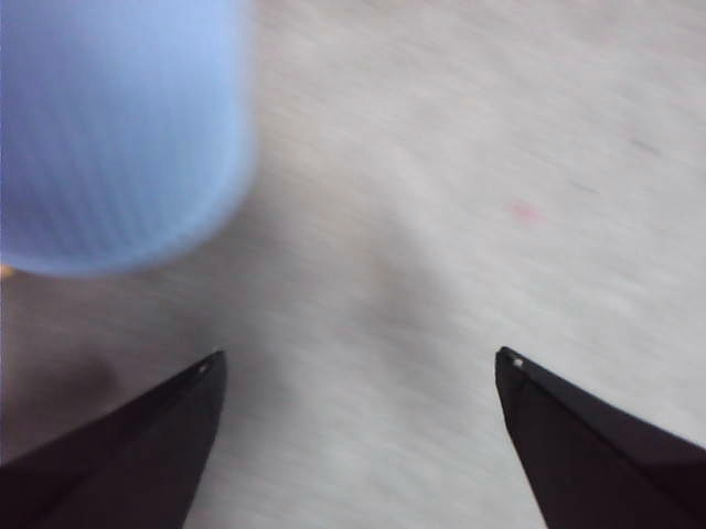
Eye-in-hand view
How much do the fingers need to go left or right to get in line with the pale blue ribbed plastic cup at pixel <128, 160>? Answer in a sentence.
With respect to the gripper tips, the lateral displacement of the pale blue ribbed plastic cup at pixel <128, 160> is 5.7 centimeters left.
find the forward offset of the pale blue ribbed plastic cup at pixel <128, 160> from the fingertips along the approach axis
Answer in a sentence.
Ignoring sideways offset, the pale blue ribbed plastic cup at pixel <128, 160> is ahead of the fingertips along the approach axis by 1.1 centimeters.
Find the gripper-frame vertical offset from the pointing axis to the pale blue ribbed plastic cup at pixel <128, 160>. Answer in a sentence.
The gripper's vertical error to the pale blue ribbed plastic cup at pixel <128, 160>, expressed in its own frame, is 5.2 centimeters up.
